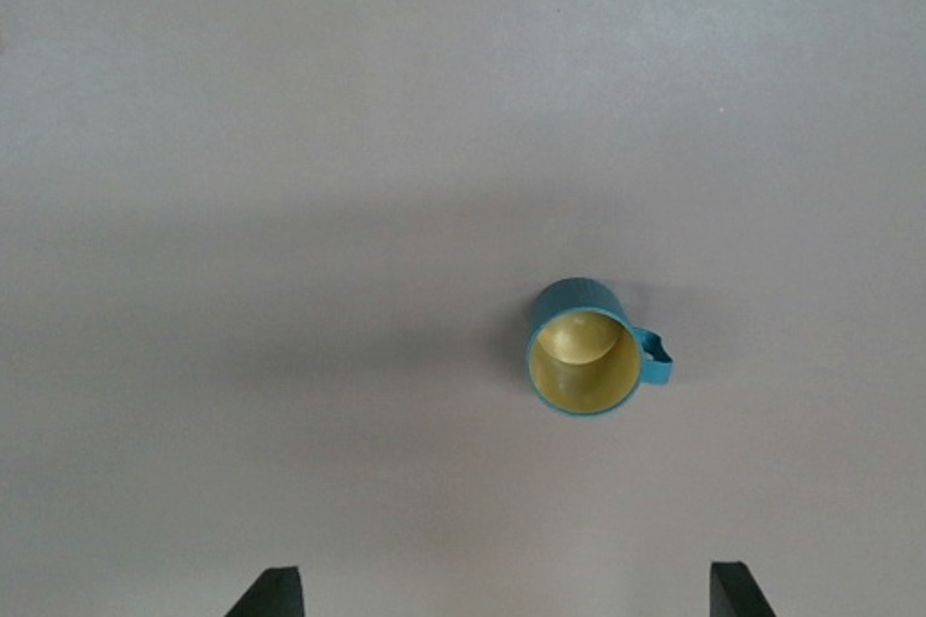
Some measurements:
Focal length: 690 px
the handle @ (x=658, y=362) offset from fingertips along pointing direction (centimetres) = 34
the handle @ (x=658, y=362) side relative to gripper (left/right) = right
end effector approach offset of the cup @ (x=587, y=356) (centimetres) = 41
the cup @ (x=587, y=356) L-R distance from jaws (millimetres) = right by 43
